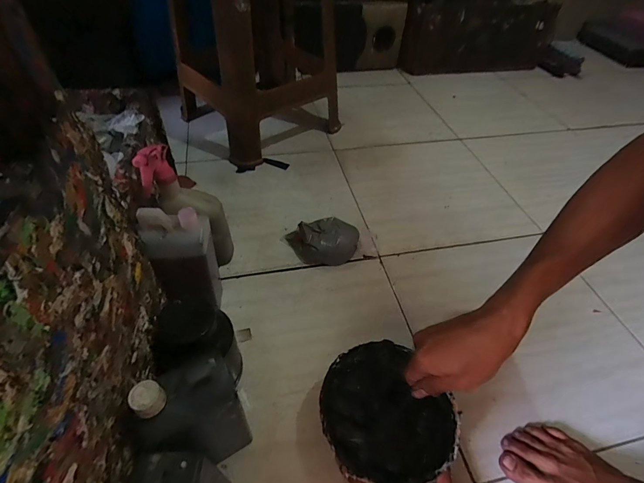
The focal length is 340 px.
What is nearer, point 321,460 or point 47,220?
point 47,220

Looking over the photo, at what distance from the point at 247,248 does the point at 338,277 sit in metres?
0.195

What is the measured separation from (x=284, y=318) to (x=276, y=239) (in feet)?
0.598

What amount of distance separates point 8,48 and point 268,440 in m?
0.497

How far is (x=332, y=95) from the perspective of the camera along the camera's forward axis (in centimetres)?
95.1

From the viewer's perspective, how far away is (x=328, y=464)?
467 millimetres

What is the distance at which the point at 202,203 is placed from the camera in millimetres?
591

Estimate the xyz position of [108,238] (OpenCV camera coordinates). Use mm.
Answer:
(-208, -3, 336)

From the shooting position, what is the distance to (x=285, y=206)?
0.800 metres

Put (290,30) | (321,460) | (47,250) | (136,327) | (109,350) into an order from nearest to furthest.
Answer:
(47,250), (109,350), (136,327), (321,460), (290,30)

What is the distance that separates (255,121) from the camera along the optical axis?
87.4 cm

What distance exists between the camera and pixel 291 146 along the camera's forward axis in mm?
971

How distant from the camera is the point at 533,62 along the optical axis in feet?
4.394

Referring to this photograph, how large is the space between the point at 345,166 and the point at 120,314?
714 millimetres

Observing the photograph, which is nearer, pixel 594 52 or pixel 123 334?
pixel 123 334

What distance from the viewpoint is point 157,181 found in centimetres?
54.1

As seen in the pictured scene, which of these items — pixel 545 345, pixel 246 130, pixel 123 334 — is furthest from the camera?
pixel 246 130

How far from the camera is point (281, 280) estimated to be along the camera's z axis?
0.670 metres

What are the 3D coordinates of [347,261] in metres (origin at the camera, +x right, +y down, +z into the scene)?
(0.051, 0.039, 0.683)

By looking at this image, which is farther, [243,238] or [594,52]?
[594,52]

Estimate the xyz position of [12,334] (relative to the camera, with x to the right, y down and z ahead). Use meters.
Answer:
(-0.170, 0.051, 0.190)

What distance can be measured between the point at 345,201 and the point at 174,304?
524mm

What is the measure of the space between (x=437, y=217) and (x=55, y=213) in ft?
2.576
